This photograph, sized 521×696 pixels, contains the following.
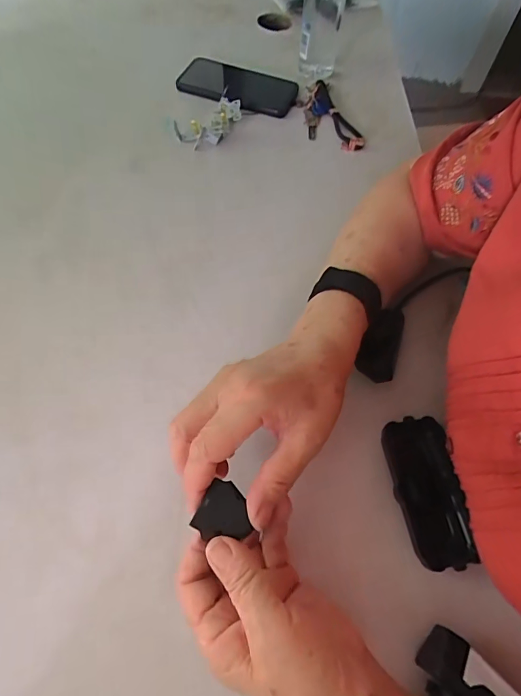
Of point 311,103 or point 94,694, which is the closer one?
point 94,694

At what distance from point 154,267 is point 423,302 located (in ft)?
0.98

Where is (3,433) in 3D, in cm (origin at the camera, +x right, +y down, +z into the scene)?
(-21.9, 7.3, 35.1)

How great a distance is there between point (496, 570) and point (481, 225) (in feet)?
0.84

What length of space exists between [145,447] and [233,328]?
145 mm

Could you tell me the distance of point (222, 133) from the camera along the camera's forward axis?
0.55 m

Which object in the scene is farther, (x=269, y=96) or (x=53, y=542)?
(x=269, y=96)

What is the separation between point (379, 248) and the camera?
0.36 metres

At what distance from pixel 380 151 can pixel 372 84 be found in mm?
127

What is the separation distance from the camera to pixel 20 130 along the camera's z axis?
2.831 feet

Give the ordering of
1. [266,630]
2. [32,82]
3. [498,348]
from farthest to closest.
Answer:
[32,82] > [498,348] > [266,630]

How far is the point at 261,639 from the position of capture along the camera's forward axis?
0.722ft

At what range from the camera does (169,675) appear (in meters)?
0.28

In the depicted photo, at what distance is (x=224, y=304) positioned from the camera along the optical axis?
0.44 meters

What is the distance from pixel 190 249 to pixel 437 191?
10.64 inches

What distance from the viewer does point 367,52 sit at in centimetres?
66.3

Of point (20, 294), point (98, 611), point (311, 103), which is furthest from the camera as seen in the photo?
point (311, 103)

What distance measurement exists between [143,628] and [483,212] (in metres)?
0.41

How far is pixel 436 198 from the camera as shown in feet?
1.17

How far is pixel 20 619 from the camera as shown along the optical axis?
0.964ft

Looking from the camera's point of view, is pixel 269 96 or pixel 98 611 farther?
pixel 269 96

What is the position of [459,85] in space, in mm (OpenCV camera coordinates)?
(1058, -1394, 2185)

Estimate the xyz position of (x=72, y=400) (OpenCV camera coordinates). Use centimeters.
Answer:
(-16.8, 4.7, 36.7)
